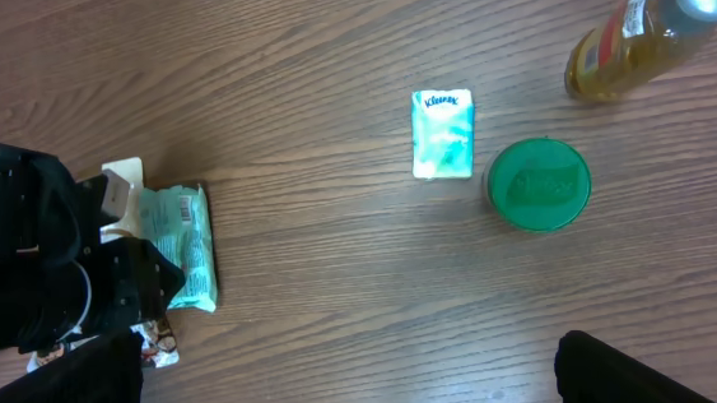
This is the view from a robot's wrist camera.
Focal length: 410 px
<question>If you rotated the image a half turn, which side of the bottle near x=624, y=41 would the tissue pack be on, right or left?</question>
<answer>right</answer>
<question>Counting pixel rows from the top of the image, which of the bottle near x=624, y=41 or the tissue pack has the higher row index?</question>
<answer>the tissue pack</answer>
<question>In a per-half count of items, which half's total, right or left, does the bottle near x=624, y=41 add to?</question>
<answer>right</answer>
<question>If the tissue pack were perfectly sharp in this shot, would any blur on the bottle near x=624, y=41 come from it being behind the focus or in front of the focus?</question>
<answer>in front of the focus</answer>
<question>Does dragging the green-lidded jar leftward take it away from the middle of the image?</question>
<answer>no</answer>
